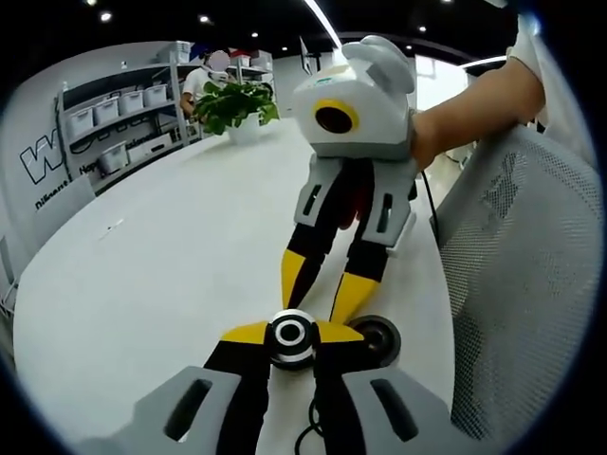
Euclidean the potted plant at pixel (232, 105)–the wheel at pixel (292, 337) ... 0.804 m.
the surface at (421, 373) camera range ... 0.097 m.
the wheel at pixel (292, 337) vs the potted plant at pixel (232, 105) nearer ... The wheel.
